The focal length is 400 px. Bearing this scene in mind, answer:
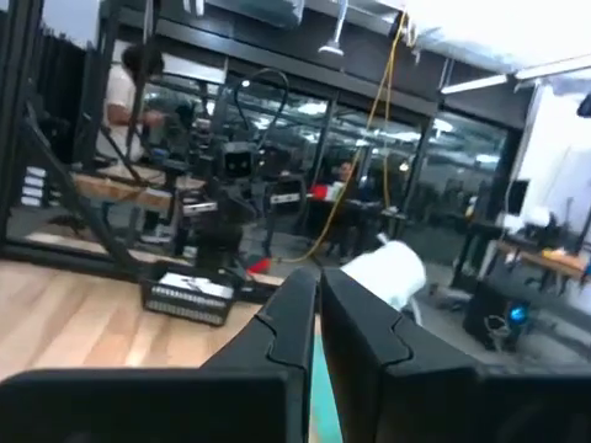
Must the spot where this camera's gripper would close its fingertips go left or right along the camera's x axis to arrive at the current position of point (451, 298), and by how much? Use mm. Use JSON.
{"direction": "right", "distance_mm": 1466}

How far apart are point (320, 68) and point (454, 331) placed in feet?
9.456

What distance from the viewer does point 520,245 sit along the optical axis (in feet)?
11.118

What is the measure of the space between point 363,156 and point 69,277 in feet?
13.615

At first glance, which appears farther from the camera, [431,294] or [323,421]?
[431,294]

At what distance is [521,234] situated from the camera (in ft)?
11.338

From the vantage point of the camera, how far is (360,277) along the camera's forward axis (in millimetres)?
608

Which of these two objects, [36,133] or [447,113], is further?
[447,113]

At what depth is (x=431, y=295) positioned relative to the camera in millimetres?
4009

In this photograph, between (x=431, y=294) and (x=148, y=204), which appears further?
(x=431, y=294)

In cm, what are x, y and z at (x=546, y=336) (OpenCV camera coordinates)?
(196.7, 90.5, 315.9)

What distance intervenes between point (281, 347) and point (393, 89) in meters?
4.784

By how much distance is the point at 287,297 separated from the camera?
8.5cm

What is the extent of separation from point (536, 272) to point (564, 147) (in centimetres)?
199.6

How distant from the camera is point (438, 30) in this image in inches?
155.81

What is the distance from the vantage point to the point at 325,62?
165.99 inches

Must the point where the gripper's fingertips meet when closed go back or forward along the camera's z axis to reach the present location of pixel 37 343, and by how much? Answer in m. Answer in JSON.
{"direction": "forward", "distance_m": 0.332}

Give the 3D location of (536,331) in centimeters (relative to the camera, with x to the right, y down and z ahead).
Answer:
(191.2, 87.6, 319.7)

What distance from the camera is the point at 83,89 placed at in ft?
7.027

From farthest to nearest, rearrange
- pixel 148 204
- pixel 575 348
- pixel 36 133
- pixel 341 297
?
1. pixel 575 348
2. pixel 148 204
3. pixel 36 133
4. pixel 341 297

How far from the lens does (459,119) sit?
15.278ft

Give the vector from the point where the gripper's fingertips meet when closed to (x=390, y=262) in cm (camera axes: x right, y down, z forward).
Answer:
(14.0, 4.7, 51.6)

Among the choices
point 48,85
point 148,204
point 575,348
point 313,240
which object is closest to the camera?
point 148,204

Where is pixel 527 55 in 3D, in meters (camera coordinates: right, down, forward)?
(2.271, -1.621, 3.903)

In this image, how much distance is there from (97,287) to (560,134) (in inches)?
205.80

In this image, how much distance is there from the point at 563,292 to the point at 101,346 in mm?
3526

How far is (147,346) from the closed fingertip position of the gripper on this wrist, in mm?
458
